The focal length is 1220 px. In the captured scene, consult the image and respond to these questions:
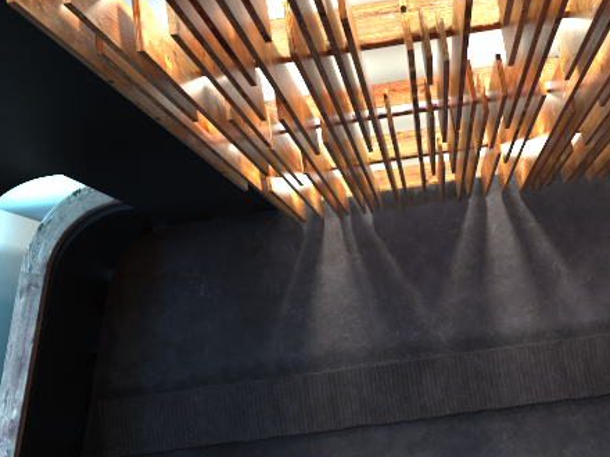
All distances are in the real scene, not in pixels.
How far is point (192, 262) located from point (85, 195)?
1748mm

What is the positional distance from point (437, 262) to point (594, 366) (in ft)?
4.65

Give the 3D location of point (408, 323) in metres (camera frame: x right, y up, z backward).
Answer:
(0.82, -0.73, -9.92)

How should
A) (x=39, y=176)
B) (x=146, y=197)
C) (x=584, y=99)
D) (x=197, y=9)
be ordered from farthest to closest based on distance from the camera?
(x=146, y=197) > (x=39, y=176) > (x=584, y=99) > (x=197, y=9)

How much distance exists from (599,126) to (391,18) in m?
2.36

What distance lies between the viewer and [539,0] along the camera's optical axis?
4.25m

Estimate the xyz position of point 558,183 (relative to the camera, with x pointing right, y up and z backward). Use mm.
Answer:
(2028, 373, -9889)

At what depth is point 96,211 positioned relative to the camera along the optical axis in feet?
28.5

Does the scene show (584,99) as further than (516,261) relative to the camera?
No

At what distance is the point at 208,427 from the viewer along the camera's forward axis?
9.99m

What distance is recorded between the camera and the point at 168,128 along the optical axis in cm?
543

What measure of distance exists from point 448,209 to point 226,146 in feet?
12.2

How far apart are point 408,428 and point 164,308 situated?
7.12ft

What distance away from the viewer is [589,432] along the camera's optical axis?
971cm

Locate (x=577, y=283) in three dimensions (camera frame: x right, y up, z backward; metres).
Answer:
(2.14, -0.41, -9.81)

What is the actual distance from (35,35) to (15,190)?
646 centimetres

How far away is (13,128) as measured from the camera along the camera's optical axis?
5537 millimetres

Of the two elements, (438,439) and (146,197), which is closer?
(146,197)

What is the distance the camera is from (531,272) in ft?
32.3

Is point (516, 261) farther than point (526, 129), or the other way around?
point (516, 261)

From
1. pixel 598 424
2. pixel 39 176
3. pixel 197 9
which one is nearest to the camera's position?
pixel 197 9

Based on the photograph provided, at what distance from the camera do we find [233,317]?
1007 centimetres

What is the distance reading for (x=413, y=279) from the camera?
9.95m
